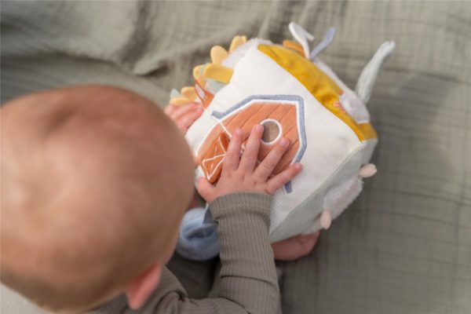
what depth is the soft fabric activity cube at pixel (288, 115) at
Approximately 23.9 in.

